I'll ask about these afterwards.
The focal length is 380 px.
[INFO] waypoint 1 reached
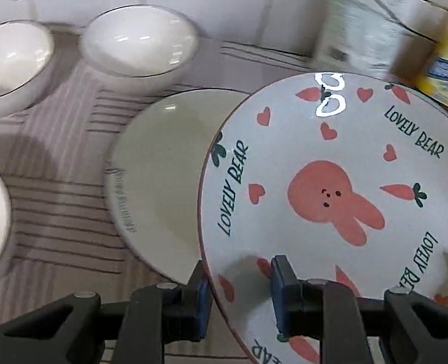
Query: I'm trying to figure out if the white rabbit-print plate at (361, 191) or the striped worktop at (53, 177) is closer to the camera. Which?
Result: white rabbit-print plate
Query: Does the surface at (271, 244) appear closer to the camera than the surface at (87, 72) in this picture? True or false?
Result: True
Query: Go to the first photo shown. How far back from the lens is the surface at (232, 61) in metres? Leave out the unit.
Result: 0.419
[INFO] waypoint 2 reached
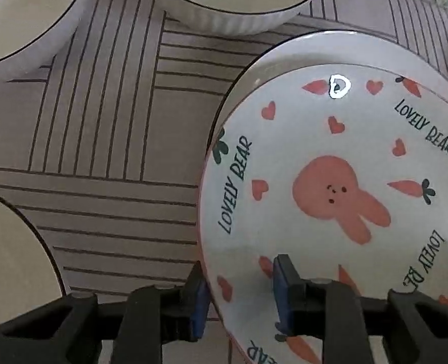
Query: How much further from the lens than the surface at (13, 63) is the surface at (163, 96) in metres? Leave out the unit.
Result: 0.041
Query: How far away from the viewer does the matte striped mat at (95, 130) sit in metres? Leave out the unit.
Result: 0.204
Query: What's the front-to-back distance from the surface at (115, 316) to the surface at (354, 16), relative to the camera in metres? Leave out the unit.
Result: 0.166
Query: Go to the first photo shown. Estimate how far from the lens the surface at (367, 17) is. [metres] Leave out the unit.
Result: 0.361
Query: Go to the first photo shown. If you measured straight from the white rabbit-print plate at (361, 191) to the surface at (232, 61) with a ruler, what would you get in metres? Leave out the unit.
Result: 0.278
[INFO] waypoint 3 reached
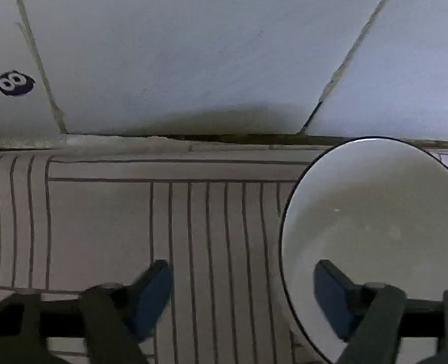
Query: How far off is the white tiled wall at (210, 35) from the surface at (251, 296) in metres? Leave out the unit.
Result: 0.122
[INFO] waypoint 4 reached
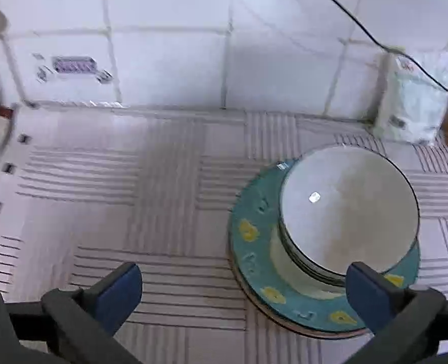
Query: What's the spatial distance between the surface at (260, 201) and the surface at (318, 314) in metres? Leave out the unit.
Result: 0.121
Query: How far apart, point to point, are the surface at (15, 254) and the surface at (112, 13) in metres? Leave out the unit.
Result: 0.295
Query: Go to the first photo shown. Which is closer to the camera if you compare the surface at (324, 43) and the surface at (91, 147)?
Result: surface at (91, 147)
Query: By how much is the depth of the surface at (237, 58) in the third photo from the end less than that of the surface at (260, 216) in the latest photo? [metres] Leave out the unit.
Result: 0.121
